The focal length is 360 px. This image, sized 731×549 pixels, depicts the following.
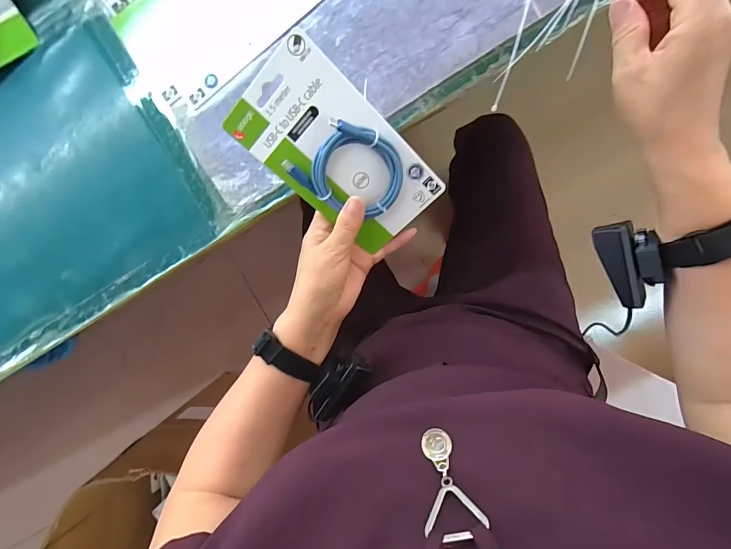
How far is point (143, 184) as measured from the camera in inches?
14.76

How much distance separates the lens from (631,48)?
0.829 ft

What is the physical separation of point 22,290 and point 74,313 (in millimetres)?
67

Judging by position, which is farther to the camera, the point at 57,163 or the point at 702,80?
the point at 57,163

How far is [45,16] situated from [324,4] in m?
0.29

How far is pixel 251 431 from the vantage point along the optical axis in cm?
33.4

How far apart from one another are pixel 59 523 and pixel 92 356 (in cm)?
80.9

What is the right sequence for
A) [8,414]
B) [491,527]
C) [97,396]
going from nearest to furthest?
1. [491,527]
2. [8,414]
3. [97,396]

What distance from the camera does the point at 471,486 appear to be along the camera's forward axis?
19.7 centimetres

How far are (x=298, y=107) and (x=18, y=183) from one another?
339mm

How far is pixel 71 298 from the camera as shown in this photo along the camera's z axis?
0.40m

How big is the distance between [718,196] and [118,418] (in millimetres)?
2001

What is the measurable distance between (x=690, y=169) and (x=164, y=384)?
185.4 cm

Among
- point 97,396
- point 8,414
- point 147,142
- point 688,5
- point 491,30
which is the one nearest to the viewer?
point 688,5

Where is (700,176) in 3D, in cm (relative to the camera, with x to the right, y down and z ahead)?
(22.8, -6.7, 24.8)

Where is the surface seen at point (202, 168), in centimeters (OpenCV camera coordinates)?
(-16.5, -10.7, 36.8)

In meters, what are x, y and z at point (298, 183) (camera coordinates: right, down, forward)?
(-0.060, -0.082, 0.326)

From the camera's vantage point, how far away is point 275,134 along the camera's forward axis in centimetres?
31.0

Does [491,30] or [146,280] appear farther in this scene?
[146,280]

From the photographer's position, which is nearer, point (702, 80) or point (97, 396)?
point (702, 80)

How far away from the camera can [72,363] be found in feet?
4.33

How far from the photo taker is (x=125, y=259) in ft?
1.28

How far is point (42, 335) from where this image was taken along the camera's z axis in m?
0.40
